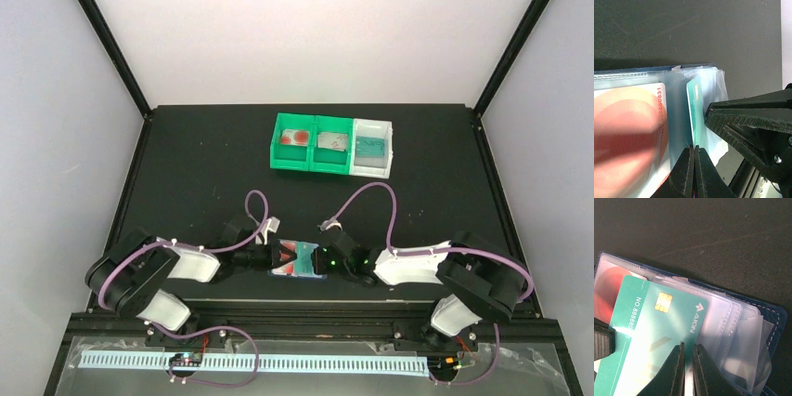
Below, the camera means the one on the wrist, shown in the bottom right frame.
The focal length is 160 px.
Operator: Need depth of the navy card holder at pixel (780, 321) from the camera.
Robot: Approximately 8.7 cm.
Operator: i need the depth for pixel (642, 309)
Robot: That's 9.6 cm.
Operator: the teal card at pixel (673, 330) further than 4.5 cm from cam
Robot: Yes.
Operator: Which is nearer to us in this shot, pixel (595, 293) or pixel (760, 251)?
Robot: Looks like pixel (760, 251).
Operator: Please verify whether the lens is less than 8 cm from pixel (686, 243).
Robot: No.
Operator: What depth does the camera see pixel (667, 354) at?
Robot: 9.6 cm, roughly.
